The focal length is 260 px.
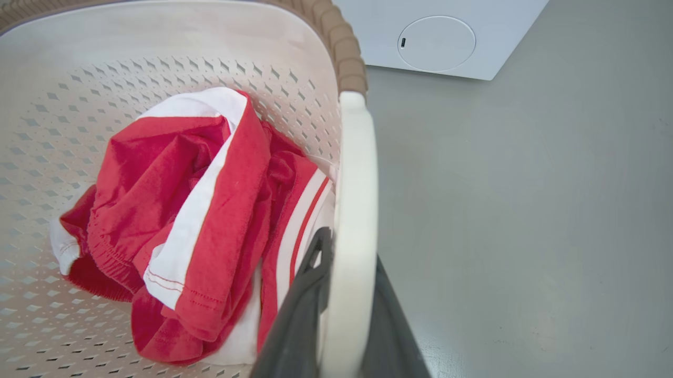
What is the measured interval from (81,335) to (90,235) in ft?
0.276

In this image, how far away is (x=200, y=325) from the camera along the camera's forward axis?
155 mm

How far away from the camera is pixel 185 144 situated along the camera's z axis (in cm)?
19.1

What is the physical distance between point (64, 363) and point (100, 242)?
0.277 feet

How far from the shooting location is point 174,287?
0.510 ft

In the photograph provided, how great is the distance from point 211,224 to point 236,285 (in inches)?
1.73

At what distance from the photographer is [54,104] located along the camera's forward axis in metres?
0.179

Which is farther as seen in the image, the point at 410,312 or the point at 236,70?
the point at 410,312

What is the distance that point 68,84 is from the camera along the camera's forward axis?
171 millimetres

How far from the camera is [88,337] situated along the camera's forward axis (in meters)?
0.188

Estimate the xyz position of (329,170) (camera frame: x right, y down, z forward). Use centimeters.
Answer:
(-0.4, -1.3, 19.0)

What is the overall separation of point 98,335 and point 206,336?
4.33 inches

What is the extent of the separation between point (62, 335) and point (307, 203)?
0.694 feet

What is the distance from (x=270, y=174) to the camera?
0.175 meters

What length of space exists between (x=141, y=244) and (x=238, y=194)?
0.299ft

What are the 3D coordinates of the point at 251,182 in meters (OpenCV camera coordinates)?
(-0.052, -0.004, 0.158)

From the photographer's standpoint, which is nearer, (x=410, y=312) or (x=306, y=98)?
(x=306, y=98)

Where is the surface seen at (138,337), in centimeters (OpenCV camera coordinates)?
(-14.2, 10.7, 17.8)

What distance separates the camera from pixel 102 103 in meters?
0.190

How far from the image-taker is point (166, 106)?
176mm
